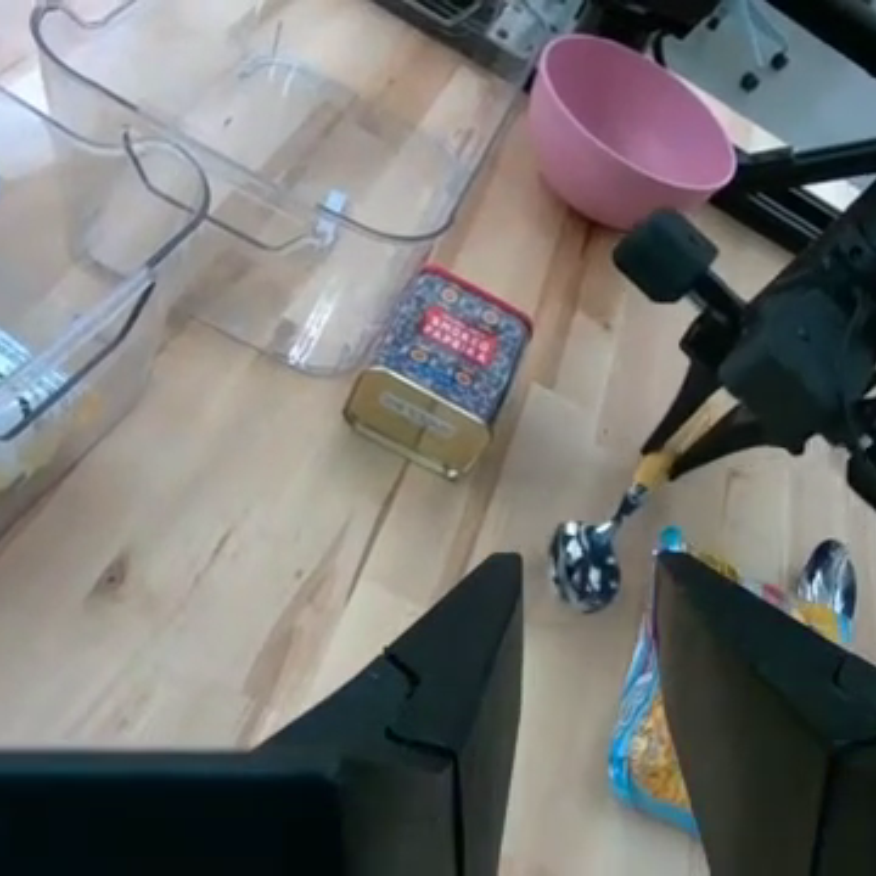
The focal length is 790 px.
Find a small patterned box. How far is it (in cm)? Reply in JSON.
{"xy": [431, 388], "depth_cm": 34.8}
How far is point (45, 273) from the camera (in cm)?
34.6
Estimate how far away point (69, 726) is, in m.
0.261
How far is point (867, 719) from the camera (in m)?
0.062
